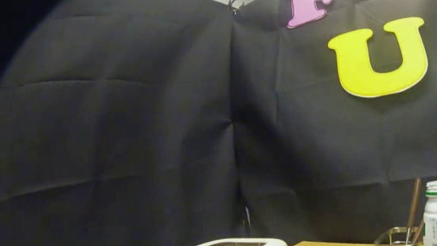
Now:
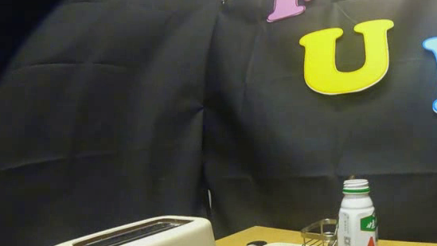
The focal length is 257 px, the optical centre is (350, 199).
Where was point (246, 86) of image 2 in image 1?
[277, 95]
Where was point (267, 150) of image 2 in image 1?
[310, 160]
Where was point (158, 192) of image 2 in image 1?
[193, 212]
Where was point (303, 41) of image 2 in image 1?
[332, 44]
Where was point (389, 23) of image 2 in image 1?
[419, 20]
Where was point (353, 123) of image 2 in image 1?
[401, 124]
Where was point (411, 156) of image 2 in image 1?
out of view
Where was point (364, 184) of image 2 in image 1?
out of view
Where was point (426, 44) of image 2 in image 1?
out of view
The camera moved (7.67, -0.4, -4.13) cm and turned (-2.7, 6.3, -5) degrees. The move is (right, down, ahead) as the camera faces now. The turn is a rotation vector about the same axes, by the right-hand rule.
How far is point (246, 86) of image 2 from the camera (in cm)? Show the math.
In image 1: (277, 95)
Lens distortion: too large to triangulate
Estimated depth ≈ 77.4 cm
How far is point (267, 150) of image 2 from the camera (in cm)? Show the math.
In image 1: (310, 160)
Lens distortion: too large to triangulate
Estimated depth ≈ 78.7 cm
